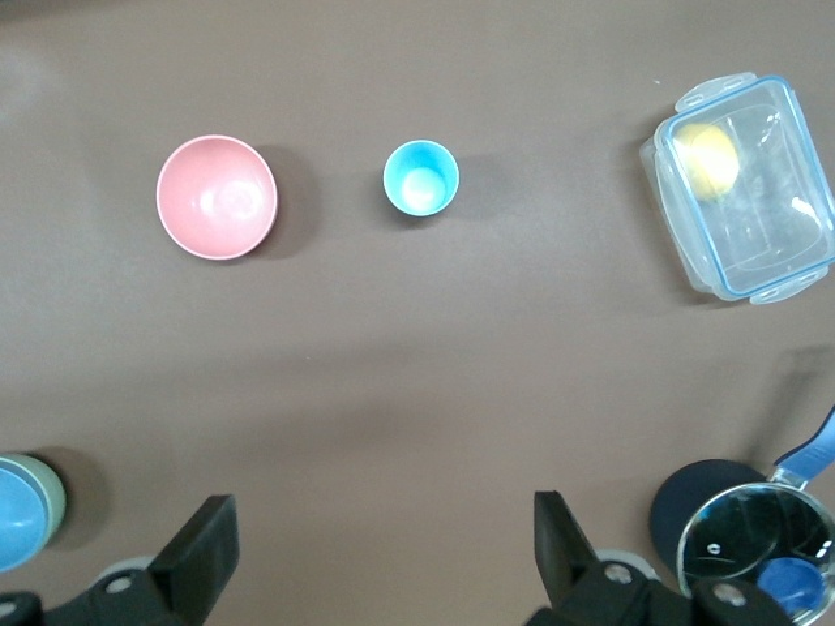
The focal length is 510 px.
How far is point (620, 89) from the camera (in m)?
0.567
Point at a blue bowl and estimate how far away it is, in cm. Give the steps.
Location: (422, 170)
Edge pixels: (421, 140), (421, 215)
Span in the image = 215 − 140 = 75 px
Actual span ≈ 8.3 cm
Depth = focal length × actual span / span in the image = 510 × 8.3 / 75 = 56.4 cm
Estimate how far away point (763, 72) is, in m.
0.558
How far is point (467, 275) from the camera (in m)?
0.596
